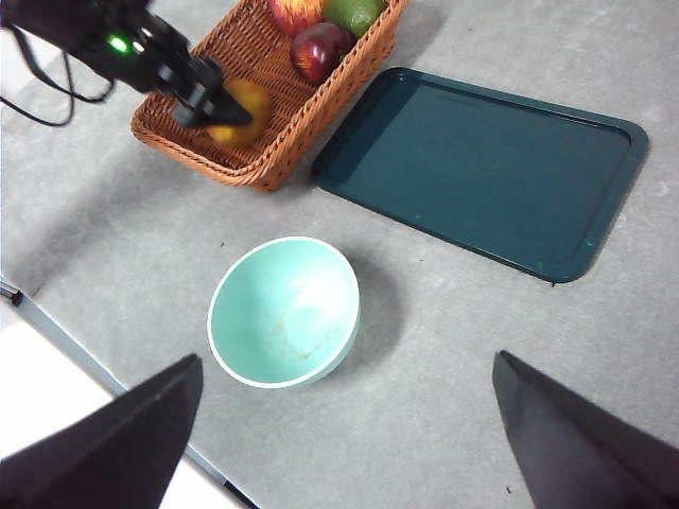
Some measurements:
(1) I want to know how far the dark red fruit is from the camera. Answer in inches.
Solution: 18.6 inches
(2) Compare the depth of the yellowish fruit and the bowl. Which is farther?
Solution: The yellowish fruit
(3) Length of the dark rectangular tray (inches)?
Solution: 10.7 inches
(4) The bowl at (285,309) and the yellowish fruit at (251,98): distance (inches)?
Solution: 8.9 inches
